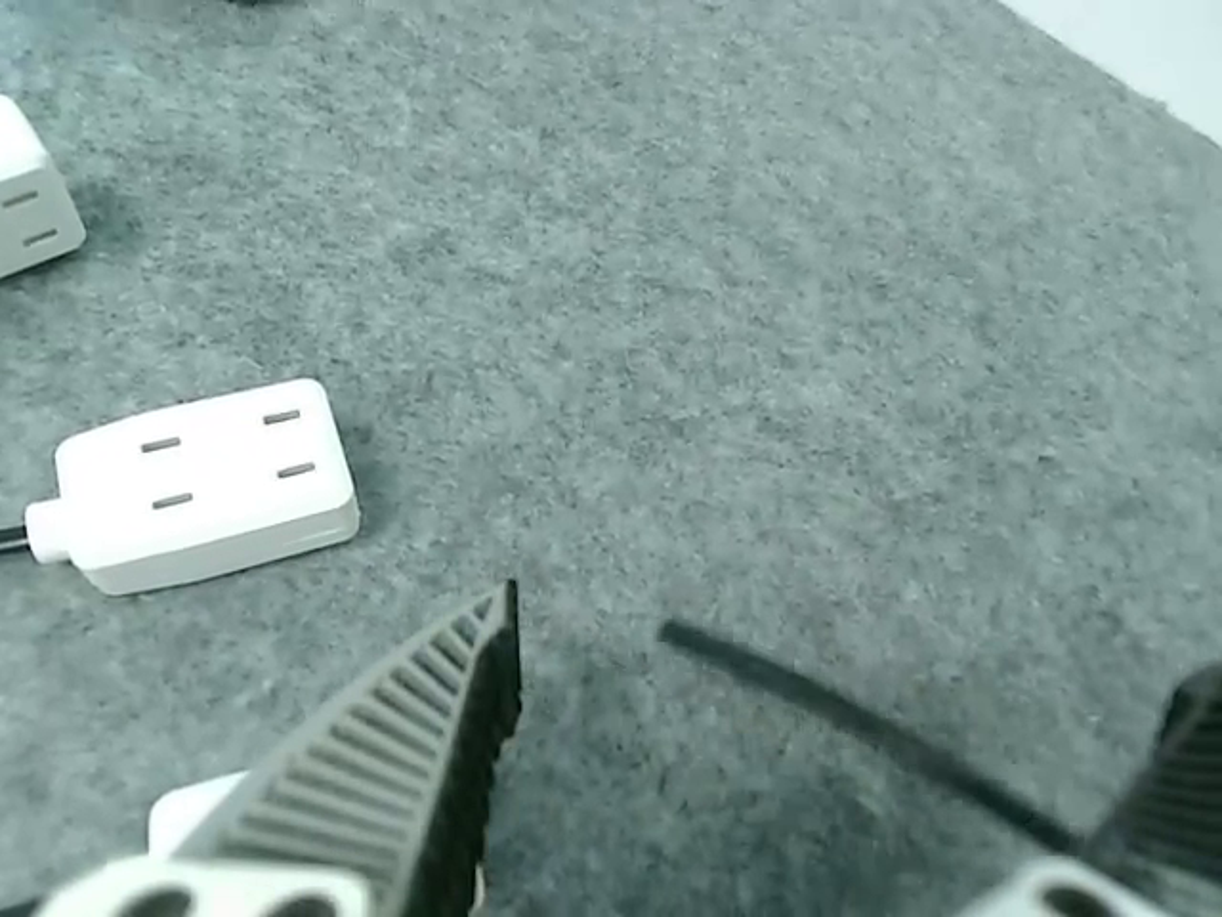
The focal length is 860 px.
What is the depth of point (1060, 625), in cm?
22.2
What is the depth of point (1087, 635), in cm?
22.4
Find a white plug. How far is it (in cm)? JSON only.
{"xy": [205, 488], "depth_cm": 15.9}
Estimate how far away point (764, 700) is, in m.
0.19
